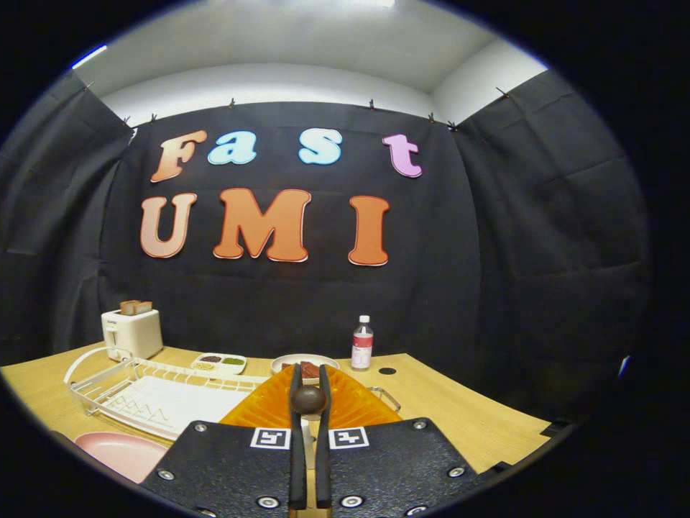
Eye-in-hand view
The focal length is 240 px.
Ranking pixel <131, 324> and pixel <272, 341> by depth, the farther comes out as pixel <272, 341>.
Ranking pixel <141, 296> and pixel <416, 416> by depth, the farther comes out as pixel <141, 296>.
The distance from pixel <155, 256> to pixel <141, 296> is 20.4 centimeters.
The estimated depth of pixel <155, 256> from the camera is 71.2 centimeters.
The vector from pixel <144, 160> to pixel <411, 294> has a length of 141.8 centimeters.
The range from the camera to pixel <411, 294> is 86.8 centimeters.
